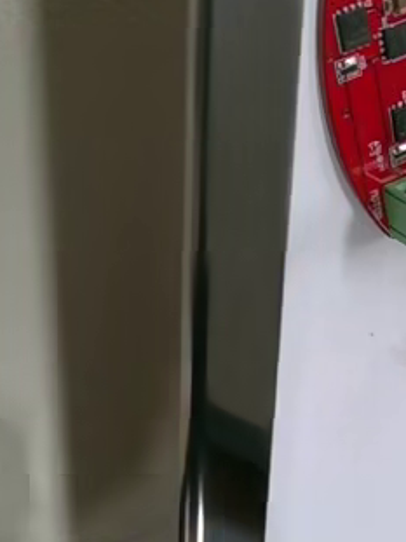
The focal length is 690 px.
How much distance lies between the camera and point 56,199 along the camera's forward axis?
9.5 centimetres

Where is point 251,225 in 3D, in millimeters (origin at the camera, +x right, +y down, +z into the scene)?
(6, -5, 81)

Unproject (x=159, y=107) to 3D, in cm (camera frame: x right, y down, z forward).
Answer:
(-0.6, -2.3, 9.8)

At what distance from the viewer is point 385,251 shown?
132 mm

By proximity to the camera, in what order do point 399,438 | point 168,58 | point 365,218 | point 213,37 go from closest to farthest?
point 213,37, point 168,58, point 365,218, point 399,438

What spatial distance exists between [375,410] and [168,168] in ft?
0.256

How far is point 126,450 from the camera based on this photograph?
117mm

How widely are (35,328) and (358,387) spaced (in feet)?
0.237

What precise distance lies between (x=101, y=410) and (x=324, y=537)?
0.074 m

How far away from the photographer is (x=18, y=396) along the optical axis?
0.338ft

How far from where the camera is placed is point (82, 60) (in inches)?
3.53

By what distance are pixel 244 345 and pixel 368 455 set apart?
0.082 m

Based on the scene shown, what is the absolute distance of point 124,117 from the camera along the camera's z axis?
0.313 ft

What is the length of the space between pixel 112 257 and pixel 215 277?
2.6cm

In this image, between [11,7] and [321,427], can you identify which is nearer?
[11,7]

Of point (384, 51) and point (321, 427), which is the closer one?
point (384, 51)

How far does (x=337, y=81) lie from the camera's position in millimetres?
107

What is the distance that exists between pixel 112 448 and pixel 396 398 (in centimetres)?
6.8

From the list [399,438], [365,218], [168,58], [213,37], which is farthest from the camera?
[399,438]

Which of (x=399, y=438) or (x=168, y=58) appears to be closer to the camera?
(x=168, y=58)

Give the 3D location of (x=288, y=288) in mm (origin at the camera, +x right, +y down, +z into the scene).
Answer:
(15, 3, 122)

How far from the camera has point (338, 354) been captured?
0.447 ft

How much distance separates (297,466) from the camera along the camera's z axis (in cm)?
14.2
